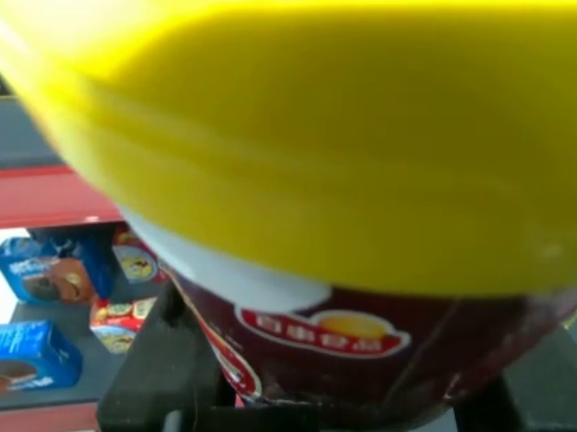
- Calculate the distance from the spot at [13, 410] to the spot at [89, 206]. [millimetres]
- 425 mm
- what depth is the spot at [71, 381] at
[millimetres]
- 586 mm
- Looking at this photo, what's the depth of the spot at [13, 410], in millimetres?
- 574 mm
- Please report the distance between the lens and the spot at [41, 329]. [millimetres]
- 545 mm
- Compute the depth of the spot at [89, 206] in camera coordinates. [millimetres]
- 303 mm
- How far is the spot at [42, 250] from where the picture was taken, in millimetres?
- 623 mm
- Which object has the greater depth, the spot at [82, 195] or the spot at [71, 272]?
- The spot at [71, 272]
